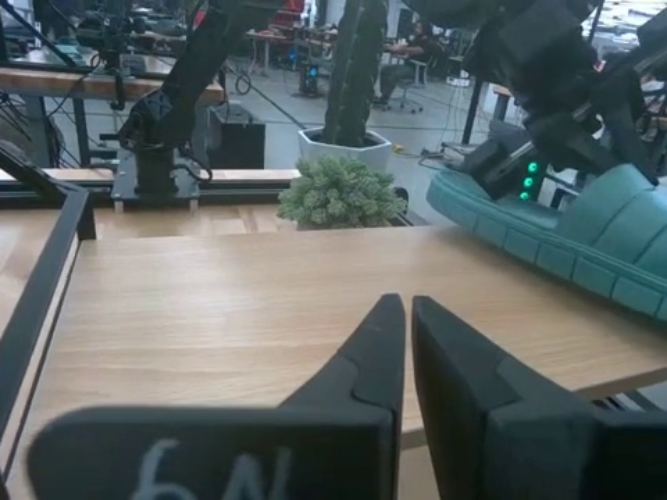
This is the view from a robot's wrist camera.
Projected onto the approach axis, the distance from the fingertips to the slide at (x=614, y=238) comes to 17.3 centimetres.
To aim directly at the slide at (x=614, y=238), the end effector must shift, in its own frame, down.
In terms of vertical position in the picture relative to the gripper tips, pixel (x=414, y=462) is further down.
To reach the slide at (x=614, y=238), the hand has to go right.
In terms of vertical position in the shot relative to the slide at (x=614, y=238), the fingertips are further down.
